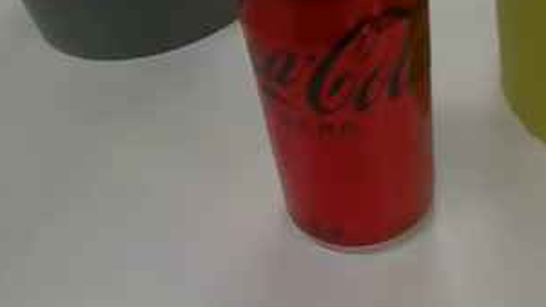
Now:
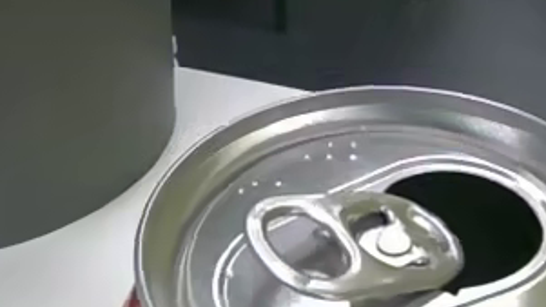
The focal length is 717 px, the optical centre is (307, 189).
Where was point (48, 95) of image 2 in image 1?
out of view
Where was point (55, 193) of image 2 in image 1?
[196, 17]
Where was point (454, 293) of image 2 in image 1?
out of view
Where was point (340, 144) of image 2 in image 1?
out of view
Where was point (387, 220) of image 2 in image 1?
out of view
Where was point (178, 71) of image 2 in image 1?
out of view
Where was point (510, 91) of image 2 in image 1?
out of view
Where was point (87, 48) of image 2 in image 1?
out of view
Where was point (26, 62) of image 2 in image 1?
out of view
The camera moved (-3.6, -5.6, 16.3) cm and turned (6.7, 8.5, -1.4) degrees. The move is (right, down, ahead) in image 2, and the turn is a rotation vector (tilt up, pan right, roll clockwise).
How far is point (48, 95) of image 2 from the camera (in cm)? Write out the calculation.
Same point in image 1: out of view, so can't triangulate
Depth by eye ≈ 23.4 cm
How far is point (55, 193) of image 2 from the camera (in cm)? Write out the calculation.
Same point in image 1: (196, 17)
Lens distortion: small
With the camera's turn undone = (196, 17) rotated by (-6.7, -8.5, 1.4) degrees = (91, 95)
Shift in y = 95 - 193 = -98 px
Pixels from centre = 95 - 189 = -94 px
Depth = (focal length × move down - pixels from centre × move ahead) / shift = (717 × (-5.6) - (-94) × 16.3) / (-98) = (-4015.2 - (-1532.2)) / (-98) = -2483 / (-98) = 25.3 cm
